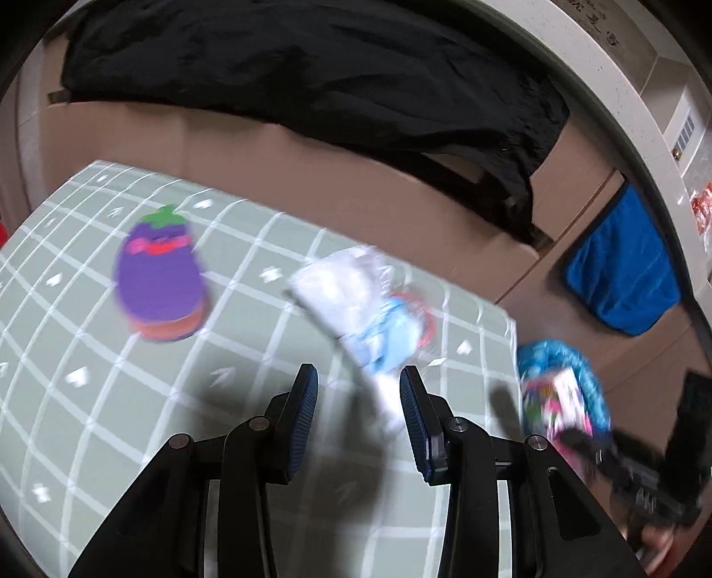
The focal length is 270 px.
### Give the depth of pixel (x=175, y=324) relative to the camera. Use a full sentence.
The z-distance from the camera to pixel (x=175, y=324) is 13.8 cm.

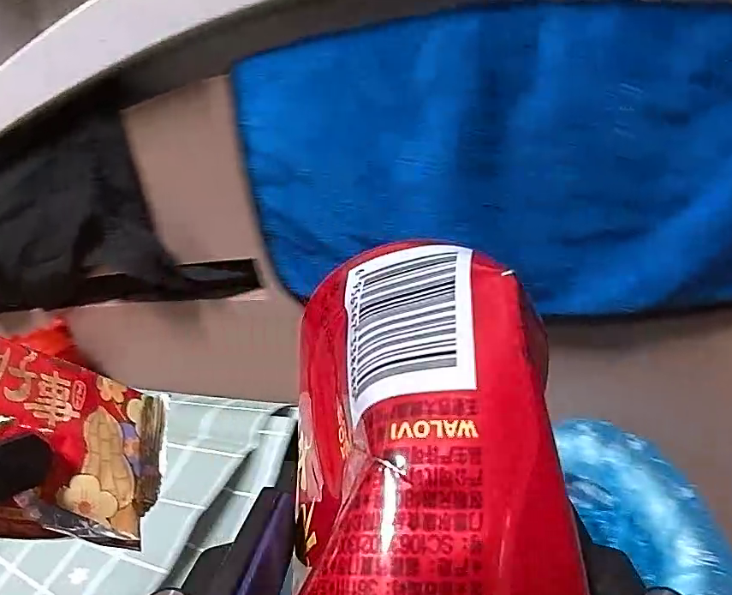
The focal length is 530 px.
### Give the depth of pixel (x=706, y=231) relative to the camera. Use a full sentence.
The z-distance from the camera to pixel (x=706, y=231) is 22.5 cm.

